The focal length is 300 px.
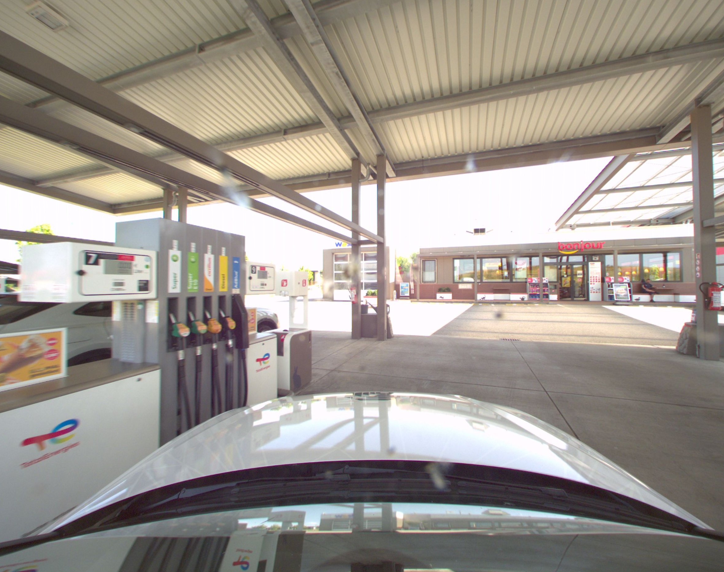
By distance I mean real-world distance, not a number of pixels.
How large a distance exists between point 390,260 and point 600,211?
12.0 m

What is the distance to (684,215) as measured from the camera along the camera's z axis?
53.0 feet

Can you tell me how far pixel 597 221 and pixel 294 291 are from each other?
21096 millimetres

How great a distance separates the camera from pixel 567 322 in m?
10.4

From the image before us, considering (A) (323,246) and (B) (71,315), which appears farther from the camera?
(A) (323,246)

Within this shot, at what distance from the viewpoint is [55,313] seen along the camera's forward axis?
3000 millimetres

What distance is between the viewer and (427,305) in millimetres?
17997

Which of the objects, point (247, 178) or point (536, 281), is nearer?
point (247, 178)

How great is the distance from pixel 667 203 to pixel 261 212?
75.7ft

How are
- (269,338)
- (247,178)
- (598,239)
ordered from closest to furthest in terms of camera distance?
(247,178) < (269,338) < (598,239)

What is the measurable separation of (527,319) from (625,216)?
1285cm

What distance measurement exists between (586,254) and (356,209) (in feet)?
56.7

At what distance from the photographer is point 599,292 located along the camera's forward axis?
59.0 feet

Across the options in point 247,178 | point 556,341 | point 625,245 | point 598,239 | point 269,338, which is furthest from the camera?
point 598,239

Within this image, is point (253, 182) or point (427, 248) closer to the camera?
point (253, 182)

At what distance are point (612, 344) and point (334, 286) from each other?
17.4 meters

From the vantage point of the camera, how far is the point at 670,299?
1675 cm

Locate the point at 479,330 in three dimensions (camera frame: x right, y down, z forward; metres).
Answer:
(3.54, 1.32, 9.02)

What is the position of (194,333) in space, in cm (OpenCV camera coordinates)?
(-143, 40, 258)

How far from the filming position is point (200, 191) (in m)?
3.36

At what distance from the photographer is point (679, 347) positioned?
6045 millimetres

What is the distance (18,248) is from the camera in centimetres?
1747

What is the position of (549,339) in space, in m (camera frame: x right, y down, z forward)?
(4.67, 1.32, 7.43)
